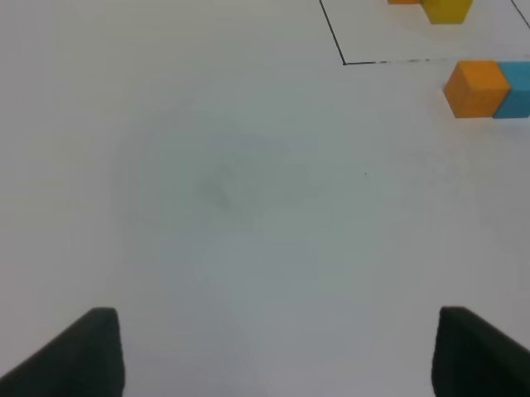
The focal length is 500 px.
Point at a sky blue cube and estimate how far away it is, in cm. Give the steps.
Pixel: (516, 105)
Opposite edges: (511, 62), (511, 117)
Size in the image = 117 - 62 = 55 px
Actual size ≈ 5.3 cm
Distance = focal length × actual size / size in the image = 500 × 5.3 / 55 = 48.2 cm
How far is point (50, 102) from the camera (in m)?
0.462
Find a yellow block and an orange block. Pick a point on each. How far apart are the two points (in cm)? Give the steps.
Yellow block: at (451, 12), depth ≈ 57.9 cm
Orange block: at (477, 88), depth ≈ 46.6 cm
Difference in the image plane ≈ 11.4 cm
Depth difference = 57.9 - 46.6 = 11.3 cm
Distance = √(difference in the image plane² + depth difference²) = √(11.4² + 11.3²) = 16.1 cm
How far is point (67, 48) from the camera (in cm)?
50.9
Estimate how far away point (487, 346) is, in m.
0.102
